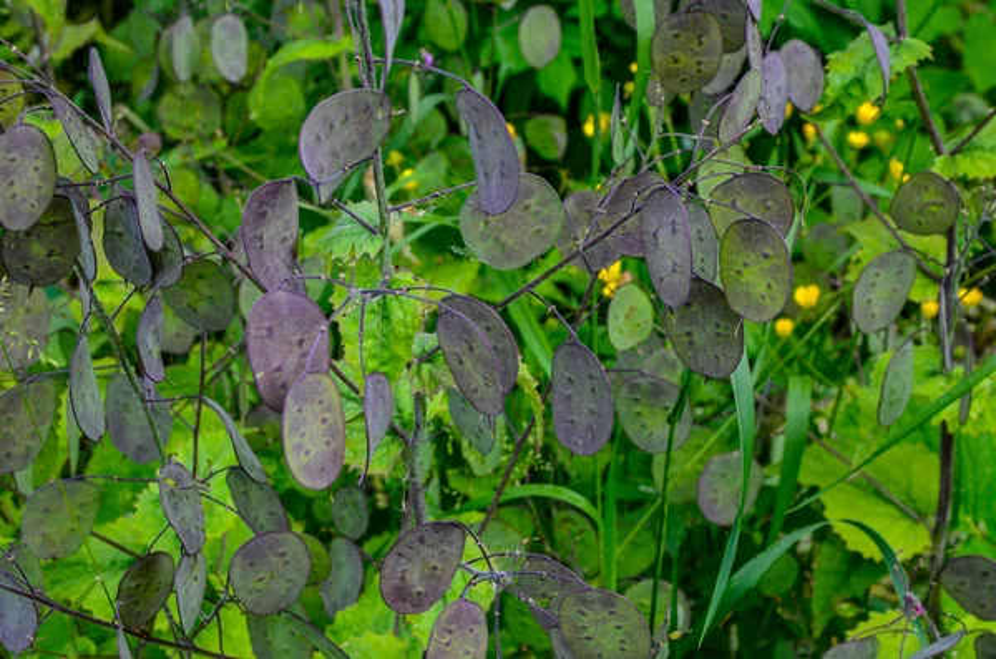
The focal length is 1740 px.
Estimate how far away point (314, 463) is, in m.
0.476
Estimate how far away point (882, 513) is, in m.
0.818
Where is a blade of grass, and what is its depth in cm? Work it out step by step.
Location: (746, 460)
Edges: (699, 646), (746, 354)
Size in pixels = sqrt((746 - 699)**2 + (646 - 354)**2) = 296 px
Actual size ~ 10.5 cm
Distance from the camera = focal length * actual size / size in pixels = 1740 * 10.5 / 296 = 61.7 cm
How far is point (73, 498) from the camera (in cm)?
61.8
